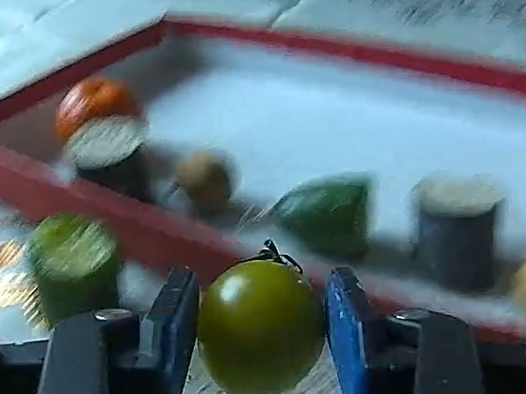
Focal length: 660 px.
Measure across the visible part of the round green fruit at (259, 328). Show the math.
Actual size ≈ 2.7 cm
Opposite edges: (204, 366), (315, 291)
Size in the image = √((315 − 204)² + (366 − 291)²) = 134 px
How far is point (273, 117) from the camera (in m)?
0.356
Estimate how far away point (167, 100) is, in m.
0.380
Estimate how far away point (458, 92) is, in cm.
34.4
